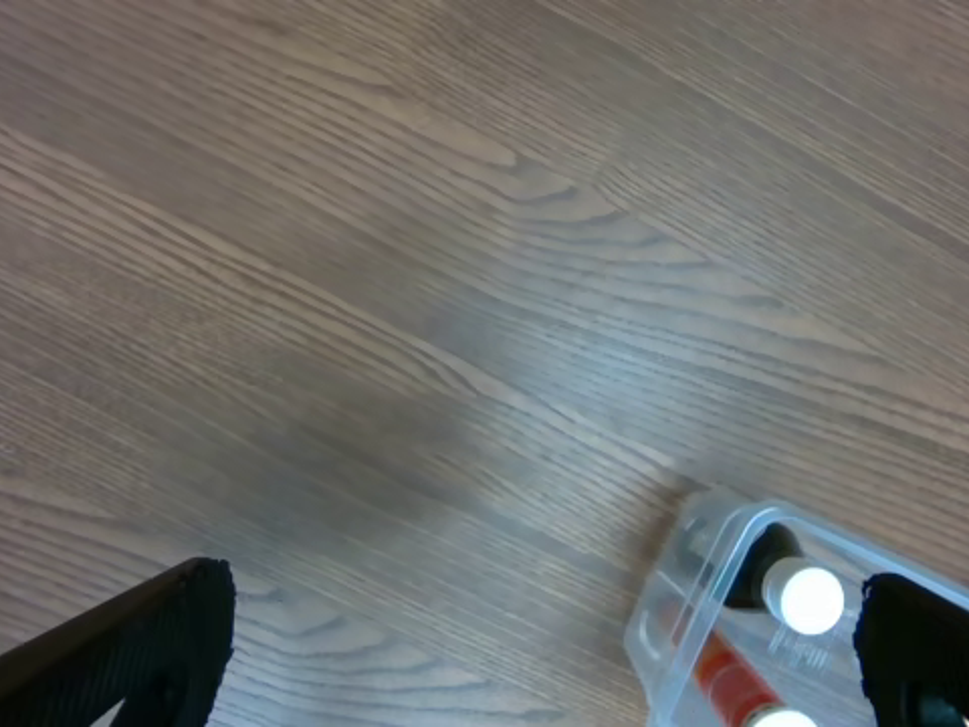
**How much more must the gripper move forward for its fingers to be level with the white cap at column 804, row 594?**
about 14.2 centimeters

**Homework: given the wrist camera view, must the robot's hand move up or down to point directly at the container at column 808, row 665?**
down

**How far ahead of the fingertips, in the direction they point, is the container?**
about 21.5 centimeters

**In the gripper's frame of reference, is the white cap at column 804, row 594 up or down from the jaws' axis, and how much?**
down 14.4 centimeters

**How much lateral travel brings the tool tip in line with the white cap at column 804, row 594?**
right 11.4 centimeters

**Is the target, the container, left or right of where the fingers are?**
right

